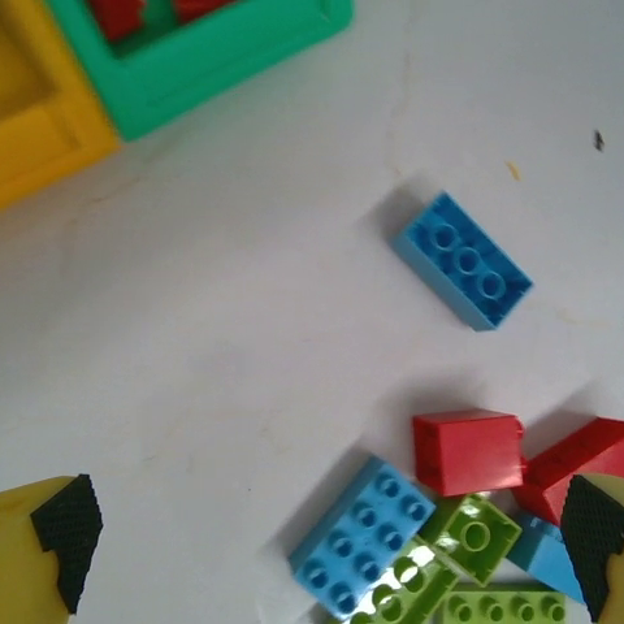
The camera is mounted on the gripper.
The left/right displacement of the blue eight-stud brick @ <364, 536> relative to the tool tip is 1.8 centimeters right.
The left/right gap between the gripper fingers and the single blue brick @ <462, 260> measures 6.7 centimeters right.
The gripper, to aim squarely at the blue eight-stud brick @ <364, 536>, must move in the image down.
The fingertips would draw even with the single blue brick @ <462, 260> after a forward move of 16.6 centimeters.
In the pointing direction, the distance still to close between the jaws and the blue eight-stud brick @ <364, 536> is 8.9 centimeters.
